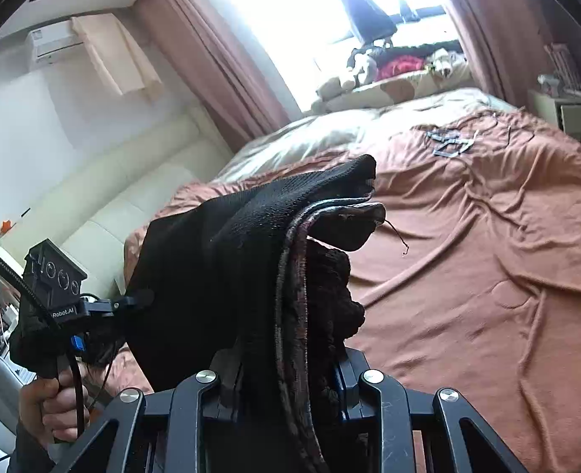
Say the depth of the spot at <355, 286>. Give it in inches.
15.5
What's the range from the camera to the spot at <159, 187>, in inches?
54.8
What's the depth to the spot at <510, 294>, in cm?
23.3
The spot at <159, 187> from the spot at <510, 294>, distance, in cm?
161.1
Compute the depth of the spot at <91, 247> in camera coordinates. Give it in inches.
38.3
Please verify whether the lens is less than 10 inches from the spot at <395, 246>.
no
